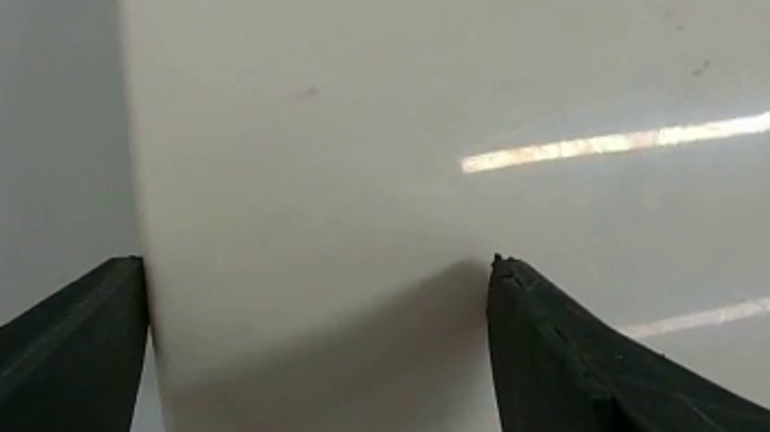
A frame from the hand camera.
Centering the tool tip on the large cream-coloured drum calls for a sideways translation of 0.059 meters to the right.
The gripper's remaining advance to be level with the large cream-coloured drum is 0.035 meters.
